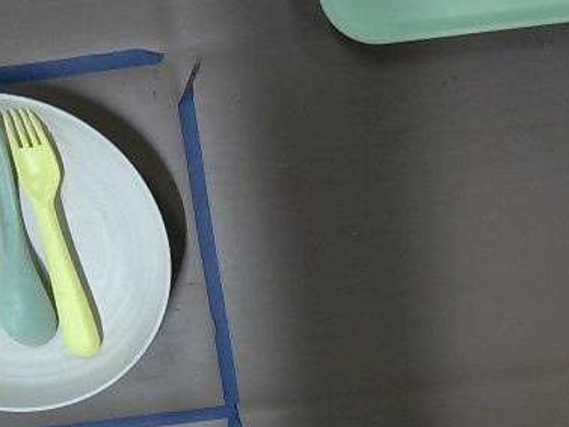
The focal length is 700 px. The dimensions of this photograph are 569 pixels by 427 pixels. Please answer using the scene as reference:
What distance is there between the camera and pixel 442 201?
43.1 cm

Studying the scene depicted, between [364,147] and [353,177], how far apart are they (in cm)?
1.9

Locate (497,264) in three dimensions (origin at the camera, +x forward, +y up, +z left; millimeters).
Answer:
(441, -32, -134)

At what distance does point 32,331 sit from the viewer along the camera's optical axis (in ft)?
1.447

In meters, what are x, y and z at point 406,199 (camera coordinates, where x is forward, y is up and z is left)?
(0.430, 0.008, -0.075)

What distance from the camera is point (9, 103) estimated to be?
39.4 centimetres

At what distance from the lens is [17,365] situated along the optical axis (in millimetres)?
455

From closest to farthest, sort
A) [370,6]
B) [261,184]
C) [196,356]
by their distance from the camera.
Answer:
[370,6] < [261,184] < [196,356]

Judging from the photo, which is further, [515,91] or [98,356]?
[98,356]

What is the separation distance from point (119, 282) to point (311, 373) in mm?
137

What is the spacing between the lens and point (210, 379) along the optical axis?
1.508 feet

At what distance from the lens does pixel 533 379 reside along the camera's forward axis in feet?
1.514

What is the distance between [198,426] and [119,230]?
0.146 metres

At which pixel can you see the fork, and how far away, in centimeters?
(55,236), 42.1 centimeters

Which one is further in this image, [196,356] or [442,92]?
[196,356]

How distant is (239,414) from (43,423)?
133mm

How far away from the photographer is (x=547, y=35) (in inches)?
16.04

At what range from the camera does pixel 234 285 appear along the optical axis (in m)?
0.444
